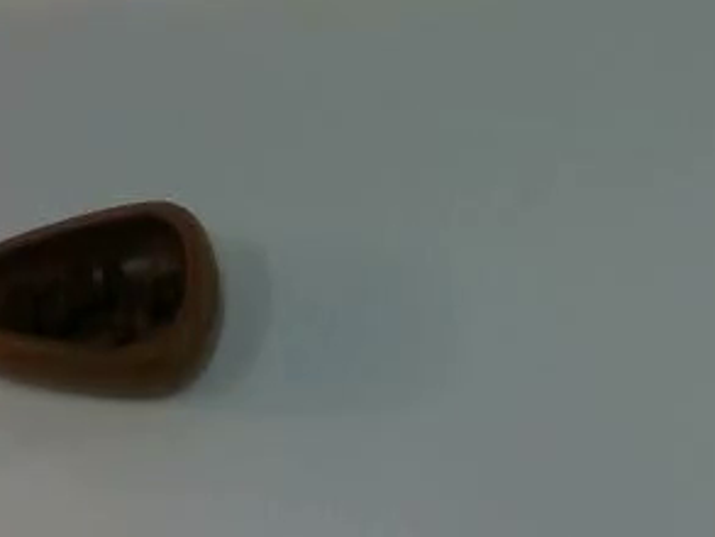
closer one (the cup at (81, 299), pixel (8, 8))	The cup at (81, 299)
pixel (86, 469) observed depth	48.2 cm
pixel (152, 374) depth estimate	48.8 cm
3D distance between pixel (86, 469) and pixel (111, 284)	7.0 cm
